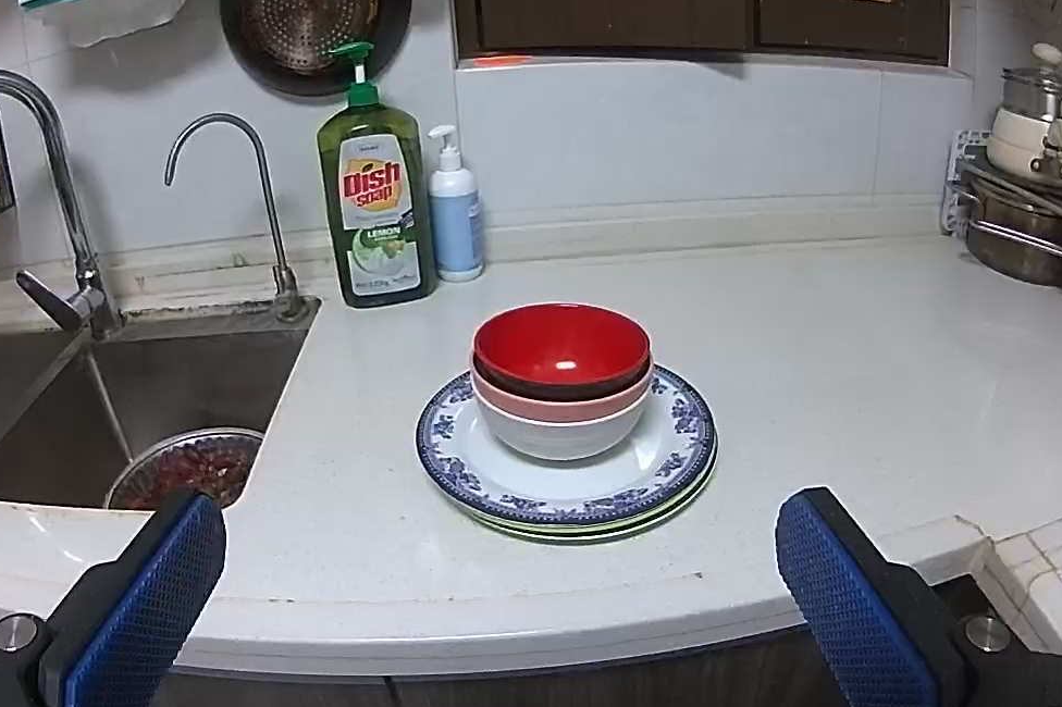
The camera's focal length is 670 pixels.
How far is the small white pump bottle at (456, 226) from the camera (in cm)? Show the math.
Physical size ≈ 18.2 cm
Endpoints: (447, 126), (462, 281)
Size in pixels = √((462 − 447)² + (281 − 126)²) = 156 px
Depth = focal length × physical size ÷ size in pixels = 670 × 18.2 ÷ 156 = 78.2 cm
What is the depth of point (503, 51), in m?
0.799
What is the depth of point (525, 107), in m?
0.776
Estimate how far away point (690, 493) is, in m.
0.414
